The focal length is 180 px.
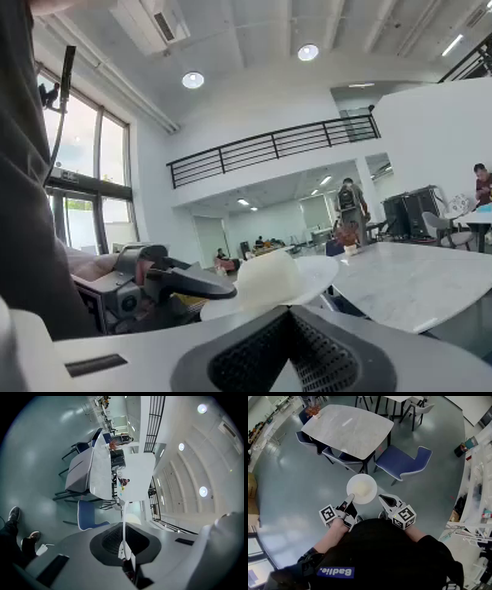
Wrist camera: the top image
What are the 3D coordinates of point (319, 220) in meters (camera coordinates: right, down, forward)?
(2.899, 0.969, 6.852)

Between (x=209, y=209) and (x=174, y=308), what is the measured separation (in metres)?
7.011

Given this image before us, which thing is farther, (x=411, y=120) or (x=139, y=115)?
(x=139, y=115)

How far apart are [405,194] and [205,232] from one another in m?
6.196

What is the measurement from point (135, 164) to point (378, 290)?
4.961 metres

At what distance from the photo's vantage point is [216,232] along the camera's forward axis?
24.744ft

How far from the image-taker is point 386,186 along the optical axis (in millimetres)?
5506

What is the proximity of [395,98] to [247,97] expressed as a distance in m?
3.958

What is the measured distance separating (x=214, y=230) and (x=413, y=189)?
6836 millimetres

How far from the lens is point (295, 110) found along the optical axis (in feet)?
15.993

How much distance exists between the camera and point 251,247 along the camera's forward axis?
294.89 inches

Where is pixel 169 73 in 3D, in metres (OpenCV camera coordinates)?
(-2.254, -3.403, 4.727)

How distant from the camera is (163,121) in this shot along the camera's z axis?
511.7 centimetres

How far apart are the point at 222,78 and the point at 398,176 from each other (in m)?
5.793

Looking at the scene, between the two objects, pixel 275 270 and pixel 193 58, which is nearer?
pixel 275 270

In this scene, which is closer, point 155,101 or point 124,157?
point 124,157

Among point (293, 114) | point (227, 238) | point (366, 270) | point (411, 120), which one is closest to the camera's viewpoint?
point (366, 270)

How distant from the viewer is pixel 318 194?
23.013 feet

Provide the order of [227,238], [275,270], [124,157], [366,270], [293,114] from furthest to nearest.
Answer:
[227,238] → [293,114] → [124,157] → [366,270] → [275,270]

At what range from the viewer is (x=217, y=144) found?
203.49 inches

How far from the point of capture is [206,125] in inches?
211.09

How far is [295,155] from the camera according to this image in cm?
462.3

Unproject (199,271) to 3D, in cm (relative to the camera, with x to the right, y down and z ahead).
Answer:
(-6.1, 9.3, 22.2)
